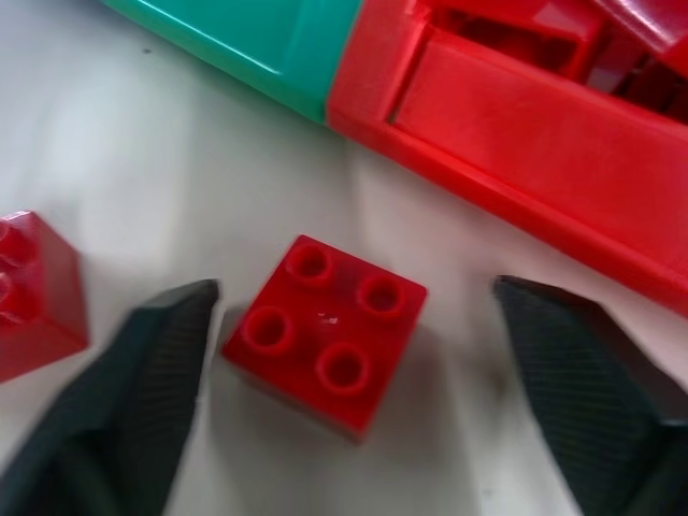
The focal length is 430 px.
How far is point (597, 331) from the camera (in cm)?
6.7
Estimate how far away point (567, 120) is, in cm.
7.6
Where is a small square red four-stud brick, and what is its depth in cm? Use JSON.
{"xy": [324, 334], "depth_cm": 8.5}
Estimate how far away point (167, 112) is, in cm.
14.2
